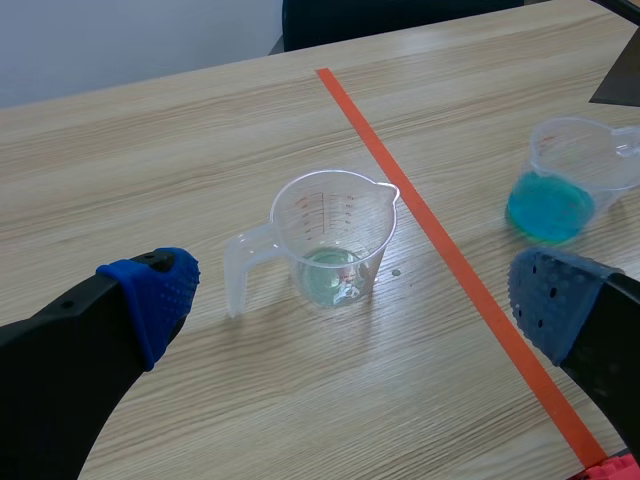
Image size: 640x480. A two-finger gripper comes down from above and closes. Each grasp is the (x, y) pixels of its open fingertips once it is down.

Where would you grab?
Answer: [[313, 253], [321, 312]]

